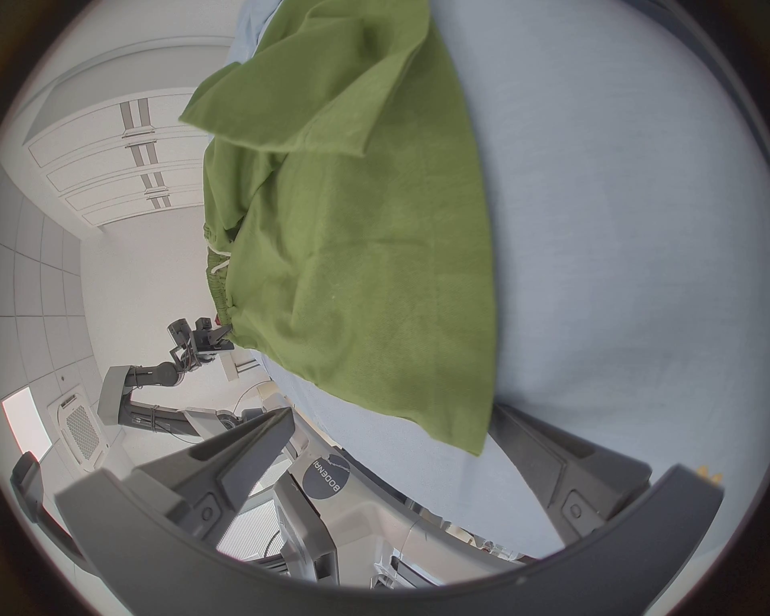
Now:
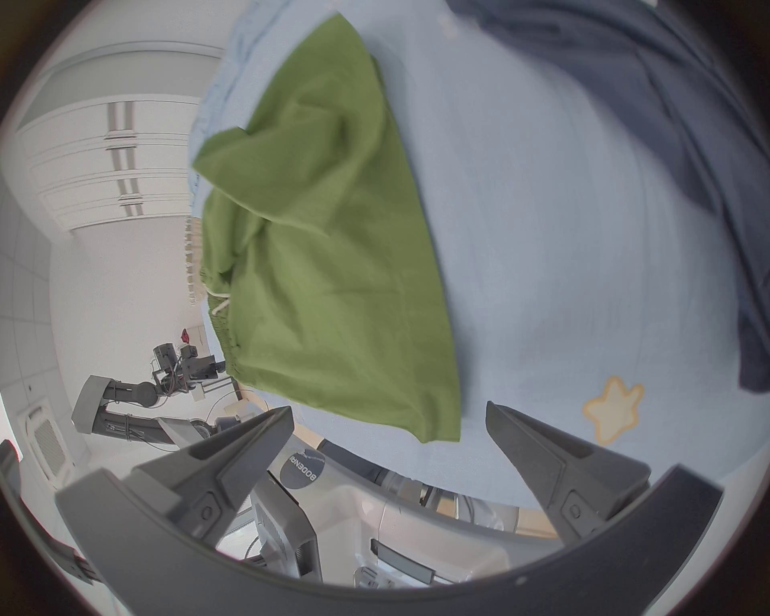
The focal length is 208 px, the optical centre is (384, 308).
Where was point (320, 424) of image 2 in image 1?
[345, 440]
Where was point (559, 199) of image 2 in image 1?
out of view
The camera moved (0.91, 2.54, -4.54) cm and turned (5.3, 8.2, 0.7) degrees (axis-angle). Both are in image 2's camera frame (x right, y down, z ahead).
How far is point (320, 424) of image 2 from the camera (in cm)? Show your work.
Same point in image 1: (345, 440)
Lens distortion: too large to triangulate
Depth ≈ 23.1 cm
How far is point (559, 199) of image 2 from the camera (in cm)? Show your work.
Same point in image 1: out of view, so can't triangulate
Depth ≈ 6.6 cm
